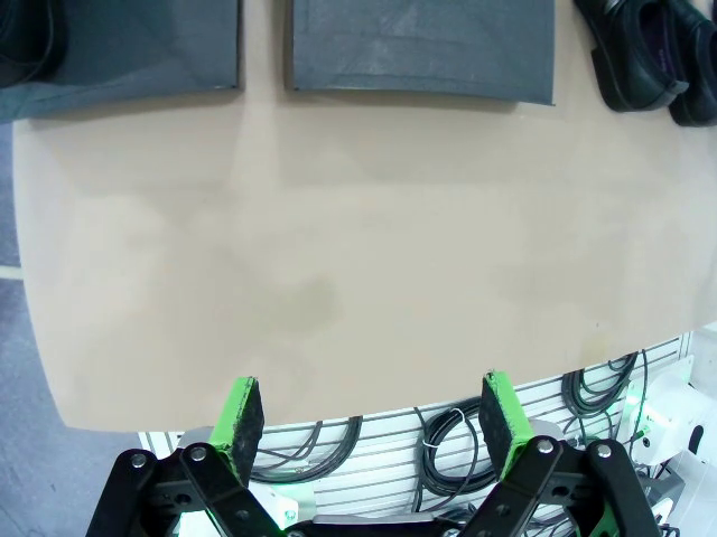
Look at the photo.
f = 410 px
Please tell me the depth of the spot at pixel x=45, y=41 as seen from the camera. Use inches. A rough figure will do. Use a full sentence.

The spot at pixel x=45, y=41 lies at roughly 7 in from the camera.

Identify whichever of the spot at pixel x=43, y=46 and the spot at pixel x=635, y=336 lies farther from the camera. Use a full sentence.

Of the two, the spot at pixel x=43, y=46 and the spot at pixel x=635, y=336, the farther is the spot at pixel x=635, y=336.

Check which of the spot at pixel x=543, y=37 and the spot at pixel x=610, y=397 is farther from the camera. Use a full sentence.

Of the spot at pixel x=543, y=37 and the spot at pixel x=610, y=397, the one sitting further away is the spot at pixel x=610, y=397.

